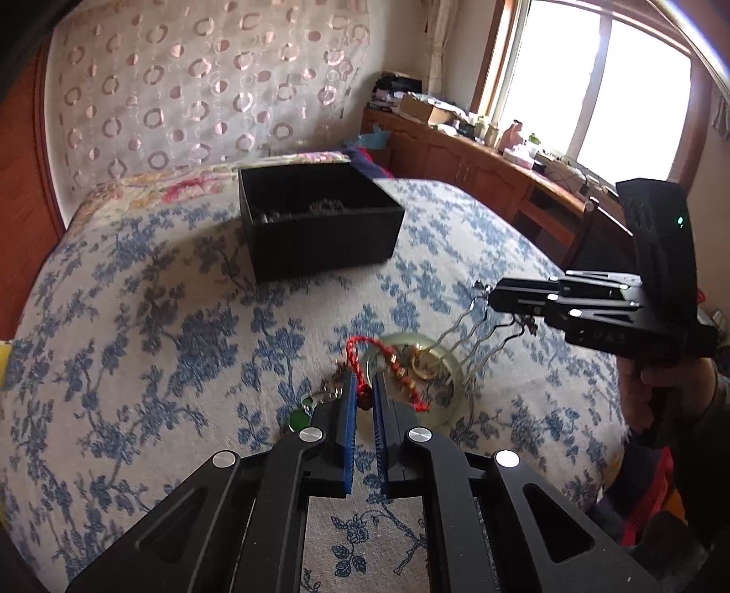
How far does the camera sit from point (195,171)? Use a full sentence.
The distance between the lens and point (195,171) is 102.1 centimetres.
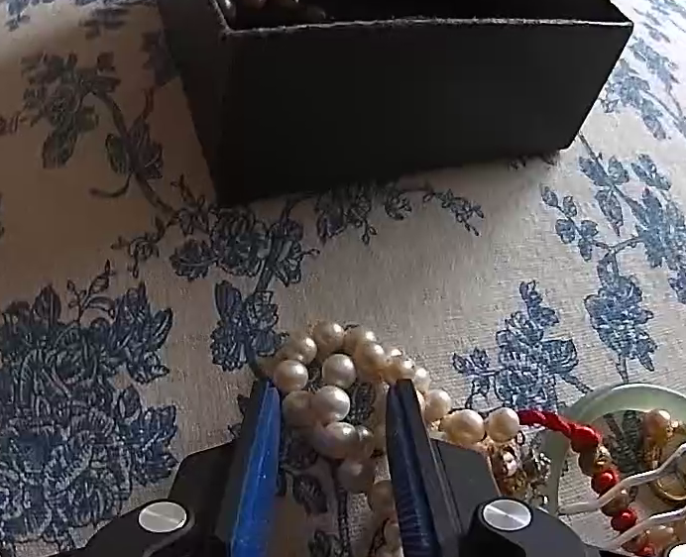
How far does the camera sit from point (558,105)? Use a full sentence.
The distance between the lens and point (558,105) is 18.1 centimetres.
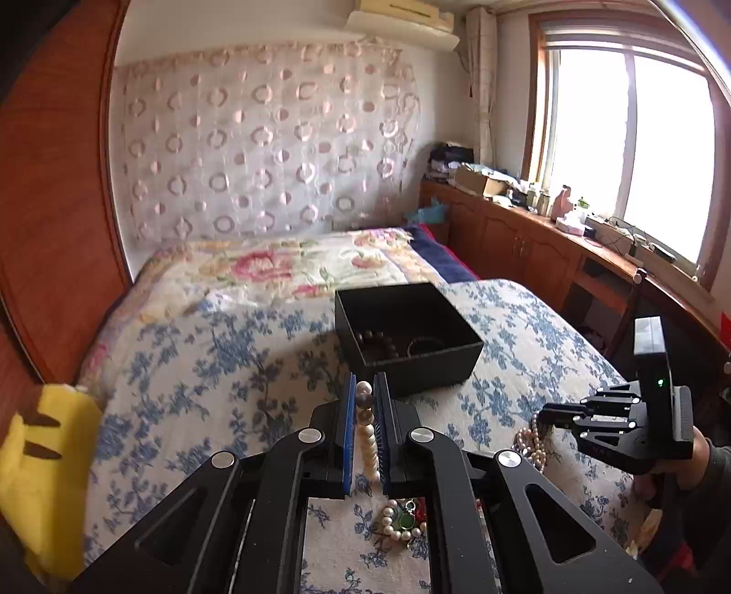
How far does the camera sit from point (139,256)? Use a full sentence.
The distance between the lens and point (139,256) is 164.5 centimetres.
